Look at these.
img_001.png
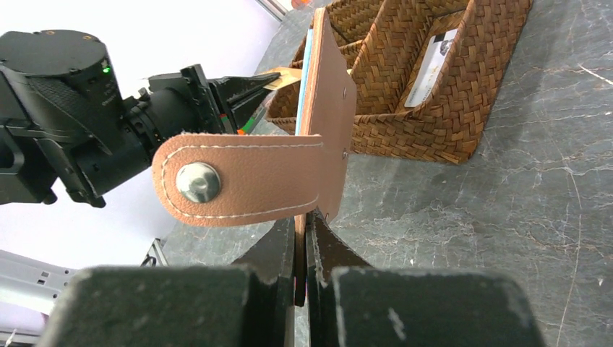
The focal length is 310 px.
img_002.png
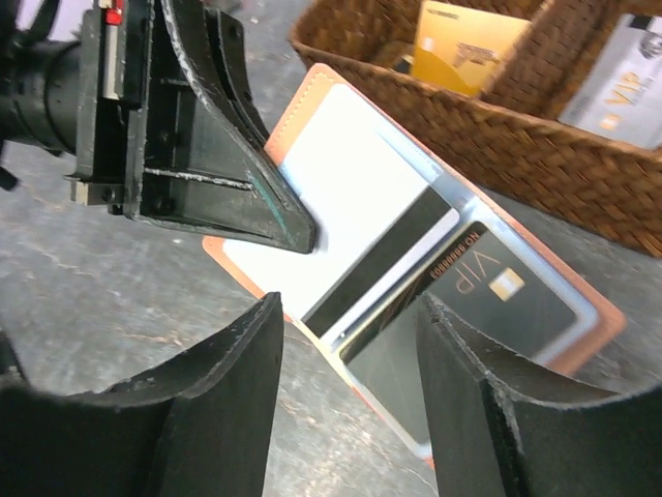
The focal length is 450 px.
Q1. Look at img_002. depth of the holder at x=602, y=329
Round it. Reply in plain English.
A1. Maybe 0.15 m.

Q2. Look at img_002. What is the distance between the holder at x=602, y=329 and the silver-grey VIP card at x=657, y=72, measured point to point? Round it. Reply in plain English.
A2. 0.20 m

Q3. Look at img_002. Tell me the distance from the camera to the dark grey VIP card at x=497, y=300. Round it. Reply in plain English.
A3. Approximately 0.17 m.

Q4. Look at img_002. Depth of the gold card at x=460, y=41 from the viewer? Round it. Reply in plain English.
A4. It's 0.30 m away.

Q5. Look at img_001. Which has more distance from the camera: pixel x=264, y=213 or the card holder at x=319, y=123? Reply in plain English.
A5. the card holder at x=319, y=123

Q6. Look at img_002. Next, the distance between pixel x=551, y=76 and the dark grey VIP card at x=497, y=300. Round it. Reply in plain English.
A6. Looks like 0.18 m.

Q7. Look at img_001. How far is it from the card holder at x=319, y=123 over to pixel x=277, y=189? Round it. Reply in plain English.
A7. About 0.04 m.

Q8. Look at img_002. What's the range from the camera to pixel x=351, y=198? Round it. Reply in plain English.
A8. Close to 0.18 m.

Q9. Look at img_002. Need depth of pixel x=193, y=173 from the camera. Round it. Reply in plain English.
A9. Maybe 0.20 m.

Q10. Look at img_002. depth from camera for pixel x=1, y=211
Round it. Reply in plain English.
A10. I'd say 0.50 m.

